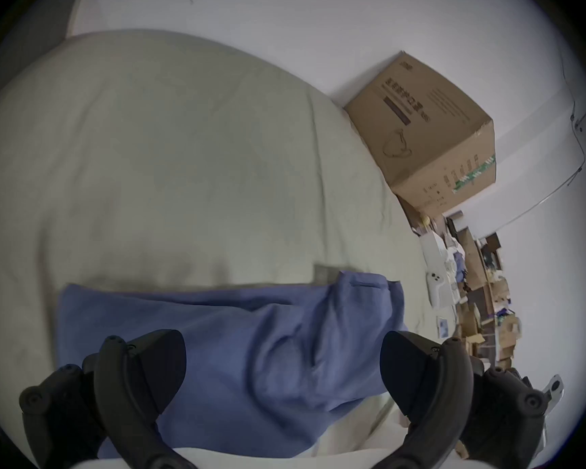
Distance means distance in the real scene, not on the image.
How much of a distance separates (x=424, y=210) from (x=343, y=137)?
58.9 centimetres

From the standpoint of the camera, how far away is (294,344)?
172 millimetres

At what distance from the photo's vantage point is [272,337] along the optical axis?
0.16 m

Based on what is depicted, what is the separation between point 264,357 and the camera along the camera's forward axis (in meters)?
0.15

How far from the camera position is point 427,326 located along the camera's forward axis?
42.6 centimetres

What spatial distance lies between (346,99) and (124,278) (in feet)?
3.87

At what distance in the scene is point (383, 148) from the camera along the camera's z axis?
0.70 meters

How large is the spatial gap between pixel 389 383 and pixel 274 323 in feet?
0.39

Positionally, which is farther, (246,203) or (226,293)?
(246,203)

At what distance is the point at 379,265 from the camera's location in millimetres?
364

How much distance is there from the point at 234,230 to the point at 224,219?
1.7 centimetres

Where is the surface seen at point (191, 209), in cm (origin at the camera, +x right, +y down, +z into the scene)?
(-10.8, -2.7, 18.5)

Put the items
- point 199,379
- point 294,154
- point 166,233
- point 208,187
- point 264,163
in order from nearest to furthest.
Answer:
point 199,379
point 166,233
point 208,187
point 264,163
point 294,154

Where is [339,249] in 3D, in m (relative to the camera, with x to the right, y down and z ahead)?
(0.075, 0.024, 0.302)

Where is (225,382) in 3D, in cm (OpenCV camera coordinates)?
(-5.5, 12.3, 12.2)

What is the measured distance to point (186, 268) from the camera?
0.525 ft

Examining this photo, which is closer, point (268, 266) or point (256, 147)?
point (268, 266)

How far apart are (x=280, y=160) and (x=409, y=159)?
0.57 m

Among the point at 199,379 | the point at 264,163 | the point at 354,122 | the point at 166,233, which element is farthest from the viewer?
the point at 354,122

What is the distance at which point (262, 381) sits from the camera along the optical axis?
0.14 m

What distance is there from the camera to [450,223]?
3.725 feet

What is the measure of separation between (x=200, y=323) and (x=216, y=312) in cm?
1.7

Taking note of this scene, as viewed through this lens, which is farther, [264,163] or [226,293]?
[264,163]
